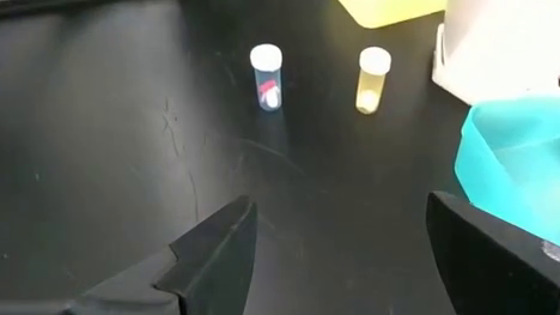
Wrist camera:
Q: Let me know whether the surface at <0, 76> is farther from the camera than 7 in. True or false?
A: true
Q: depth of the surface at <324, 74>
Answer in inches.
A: approx. 15.7 in
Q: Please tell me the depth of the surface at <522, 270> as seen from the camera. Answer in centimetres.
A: approx. 6.4 cm
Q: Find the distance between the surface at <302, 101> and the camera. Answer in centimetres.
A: approx. 37.9 cm
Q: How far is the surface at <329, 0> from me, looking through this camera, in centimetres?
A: approx. 46.9 cm
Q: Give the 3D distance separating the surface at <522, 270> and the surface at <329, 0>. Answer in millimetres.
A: approx. 458 mm
